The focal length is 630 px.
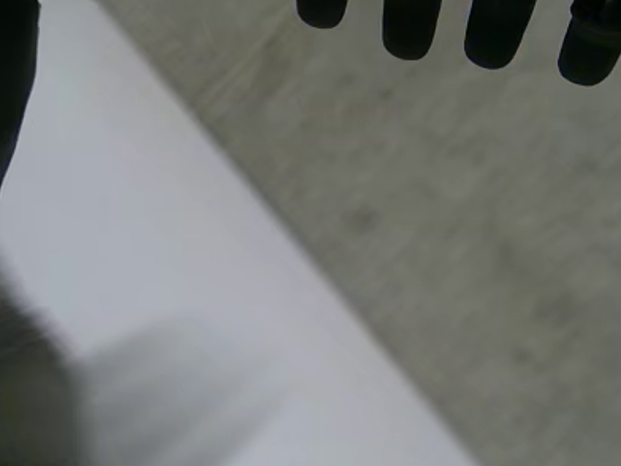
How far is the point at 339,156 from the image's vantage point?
63.7 cm

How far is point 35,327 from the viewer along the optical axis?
30.7cm

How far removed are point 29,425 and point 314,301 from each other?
0.35 meters

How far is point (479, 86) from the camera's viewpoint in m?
0.58

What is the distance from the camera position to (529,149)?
57.3 centimetres

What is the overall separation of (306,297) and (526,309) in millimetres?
208

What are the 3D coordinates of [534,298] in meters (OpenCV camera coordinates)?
(0.210, 0.062, 0.586)

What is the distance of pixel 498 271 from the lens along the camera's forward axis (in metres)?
0.59

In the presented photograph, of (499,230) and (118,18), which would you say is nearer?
(499,230)

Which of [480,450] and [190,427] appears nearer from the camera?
[190,427]

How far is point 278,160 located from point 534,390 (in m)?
0.34

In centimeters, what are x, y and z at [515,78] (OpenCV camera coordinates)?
(18.3, -13.7, 57.2)

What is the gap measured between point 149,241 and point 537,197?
349mm

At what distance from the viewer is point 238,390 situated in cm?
39.8

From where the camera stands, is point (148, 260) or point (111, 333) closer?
point (111, 333)

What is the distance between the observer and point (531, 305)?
0.59m

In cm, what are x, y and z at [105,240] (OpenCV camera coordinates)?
(-13.3, 0.5, 40.4)

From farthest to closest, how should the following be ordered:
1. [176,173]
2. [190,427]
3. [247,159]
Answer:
1. [247,159]
2. [176,173]
3. [190,427]

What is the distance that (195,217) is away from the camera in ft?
1.72

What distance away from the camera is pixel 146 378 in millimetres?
342

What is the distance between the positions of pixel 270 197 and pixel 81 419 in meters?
0.40

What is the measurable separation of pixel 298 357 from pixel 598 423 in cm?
30.3

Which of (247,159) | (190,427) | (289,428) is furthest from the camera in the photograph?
(247,159)
